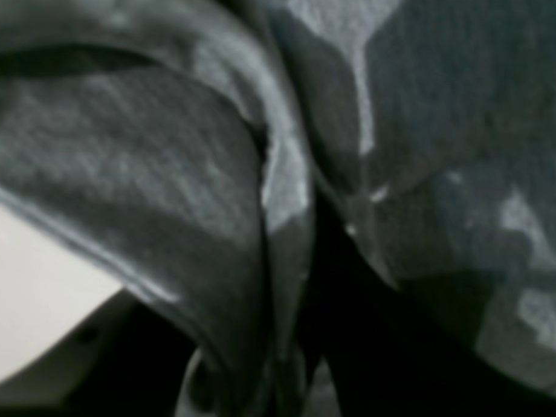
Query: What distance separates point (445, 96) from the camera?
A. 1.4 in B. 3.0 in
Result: B.
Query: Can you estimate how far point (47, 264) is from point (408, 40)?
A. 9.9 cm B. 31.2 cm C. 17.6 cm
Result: C.
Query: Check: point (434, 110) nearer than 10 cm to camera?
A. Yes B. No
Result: A.
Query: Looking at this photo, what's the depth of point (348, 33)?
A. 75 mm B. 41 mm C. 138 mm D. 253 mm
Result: A.
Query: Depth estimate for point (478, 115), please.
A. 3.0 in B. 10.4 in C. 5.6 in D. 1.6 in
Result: A.
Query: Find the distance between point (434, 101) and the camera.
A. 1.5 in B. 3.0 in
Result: B.
